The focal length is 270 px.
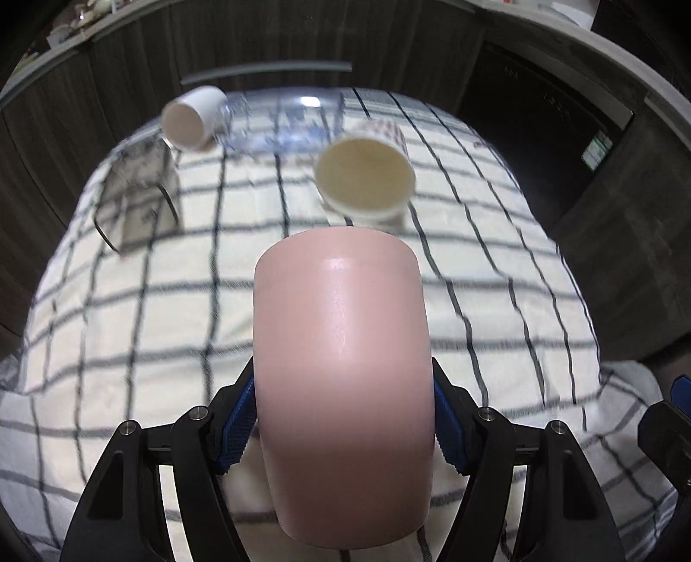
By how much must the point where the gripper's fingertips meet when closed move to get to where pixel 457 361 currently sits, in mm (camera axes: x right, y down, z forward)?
(75, 9, 28)

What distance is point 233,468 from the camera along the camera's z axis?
0.114 metres

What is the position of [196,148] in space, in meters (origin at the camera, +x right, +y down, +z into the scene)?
(-0.166, -0.164, 0.237)

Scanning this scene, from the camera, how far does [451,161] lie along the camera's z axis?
0.271 metres

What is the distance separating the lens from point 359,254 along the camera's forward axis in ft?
0.249

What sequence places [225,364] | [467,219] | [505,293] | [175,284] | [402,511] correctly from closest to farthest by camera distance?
[402,511] → [225,364] → [175,284] → [505,293] → [467,219]

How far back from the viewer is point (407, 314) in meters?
0.078

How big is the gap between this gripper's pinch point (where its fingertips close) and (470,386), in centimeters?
9.0

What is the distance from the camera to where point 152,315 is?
150 millimetres

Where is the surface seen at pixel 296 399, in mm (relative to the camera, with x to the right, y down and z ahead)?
(-12, 27, 65)

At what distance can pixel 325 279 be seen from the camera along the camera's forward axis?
0.072 m

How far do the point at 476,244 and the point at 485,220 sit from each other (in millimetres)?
41

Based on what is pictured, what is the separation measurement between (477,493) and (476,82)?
1017mm

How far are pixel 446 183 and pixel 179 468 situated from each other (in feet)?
0.974

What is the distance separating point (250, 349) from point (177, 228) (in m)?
0.125

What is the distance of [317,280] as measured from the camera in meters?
0.072

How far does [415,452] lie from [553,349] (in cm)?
18.7

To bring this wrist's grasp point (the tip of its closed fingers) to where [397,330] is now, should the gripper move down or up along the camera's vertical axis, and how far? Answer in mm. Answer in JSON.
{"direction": "up", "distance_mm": 24}

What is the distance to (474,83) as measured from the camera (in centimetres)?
60.4

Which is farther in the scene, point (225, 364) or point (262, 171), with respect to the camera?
point (262, 171)

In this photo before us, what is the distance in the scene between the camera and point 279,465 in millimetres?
64

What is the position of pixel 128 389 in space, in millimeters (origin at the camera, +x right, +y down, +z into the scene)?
(-138, 62, 123)

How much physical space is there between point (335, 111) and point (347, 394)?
0.754 feet

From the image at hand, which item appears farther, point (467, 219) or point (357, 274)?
point (467, 219)

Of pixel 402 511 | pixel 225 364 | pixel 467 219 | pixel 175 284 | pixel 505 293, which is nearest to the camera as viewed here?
pixel 402 511

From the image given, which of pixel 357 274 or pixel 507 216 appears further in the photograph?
pixel 507 216

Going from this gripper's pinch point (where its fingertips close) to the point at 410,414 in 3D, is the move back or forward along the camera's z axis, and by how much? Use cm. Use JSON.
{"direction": "back", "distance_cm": 6.4}
